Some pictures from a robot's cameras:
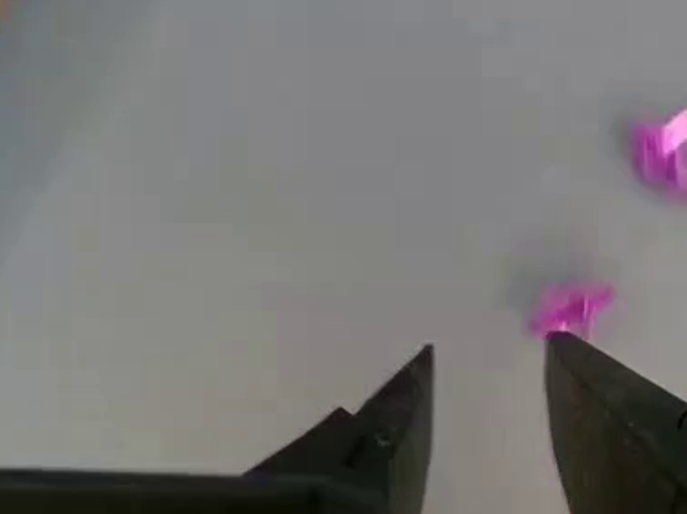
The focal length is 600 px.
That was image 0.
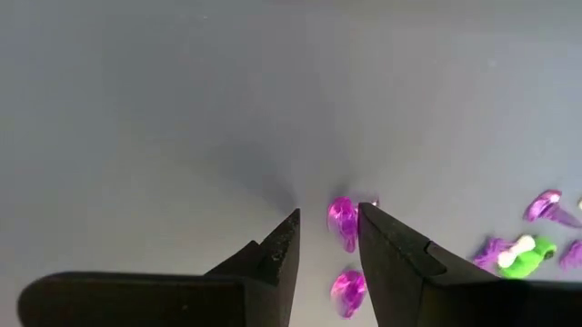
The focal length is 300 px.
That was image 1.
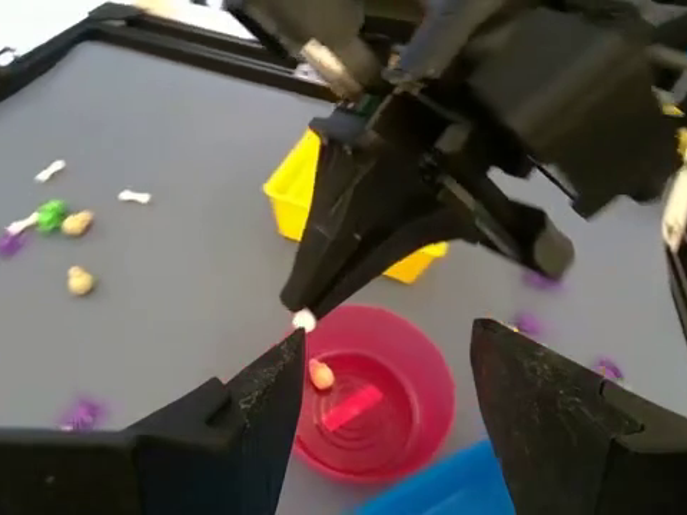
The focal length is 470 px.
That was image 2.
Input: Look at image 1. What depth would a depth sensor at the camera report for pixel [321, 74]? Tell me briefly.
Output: Close to 0.089 meters.
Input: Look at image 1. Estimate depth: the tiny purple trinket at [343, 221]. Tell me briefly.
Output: The tiny purple trinket at [343, 221] sits about 0.117 meters away.
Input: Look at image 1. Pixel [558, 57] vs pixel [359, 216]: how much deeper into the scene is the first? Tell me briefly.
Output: Something like 0.026 meters.
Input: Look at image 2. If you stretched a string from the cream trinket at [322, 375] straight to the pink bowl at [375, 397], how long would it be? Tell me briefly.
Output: They're about 0.042 meters apart.
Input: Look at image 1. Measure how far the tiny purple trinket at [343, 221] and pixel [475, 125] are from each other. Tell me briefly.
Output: roughly 0.069 meters
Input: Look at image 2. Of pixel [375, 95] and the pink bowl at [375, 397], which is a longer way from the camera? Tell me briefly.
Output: Probably the pink bowl at [375, 397].
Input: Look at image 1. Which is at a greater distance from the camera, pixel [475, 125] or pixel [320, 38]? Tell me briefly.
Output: Farther: pixel [475, 125]
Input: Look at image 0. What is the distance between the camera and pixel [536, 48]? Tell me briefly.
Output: Around 0.130 meters.
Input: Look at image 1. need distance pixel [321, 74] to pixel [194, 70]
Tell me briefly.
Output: I'd say 0.037 meters.
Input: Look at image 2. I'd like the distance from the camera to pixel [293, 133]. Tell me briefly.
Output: Approximately 0.529 meters.
